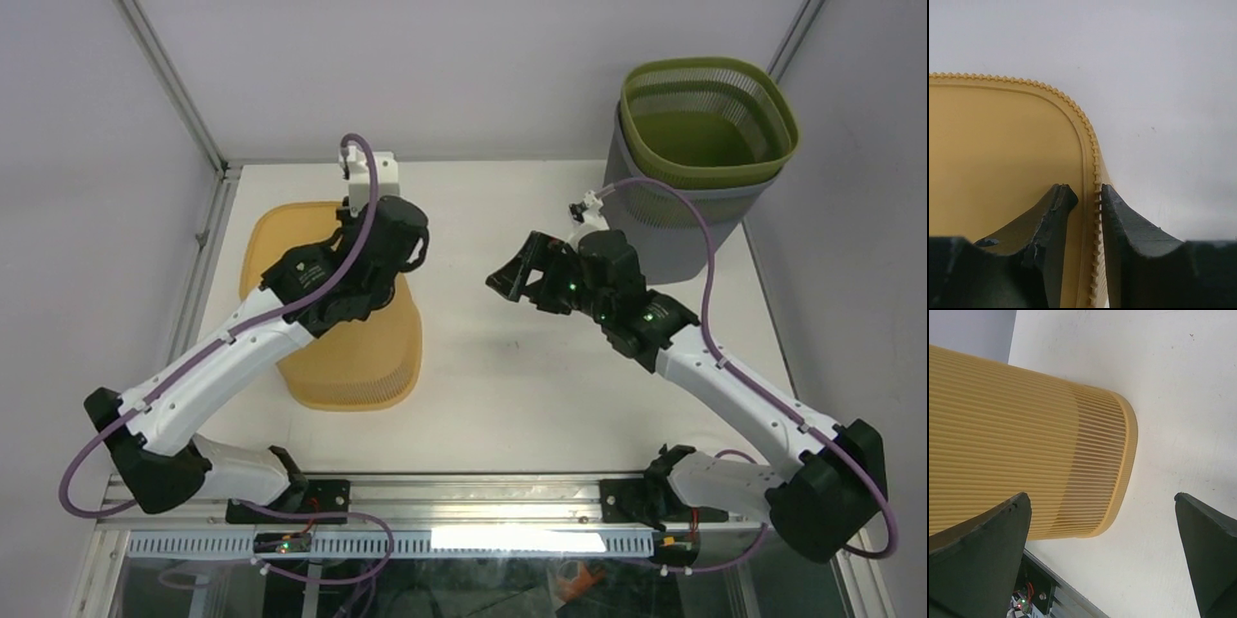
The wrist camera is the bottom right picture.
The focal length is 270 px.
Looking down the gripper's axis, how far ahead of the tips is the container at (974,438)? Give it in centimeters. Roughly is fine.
About 10 centimeters, forward only.
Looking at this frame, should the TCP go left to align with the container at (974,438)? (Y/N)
Y.
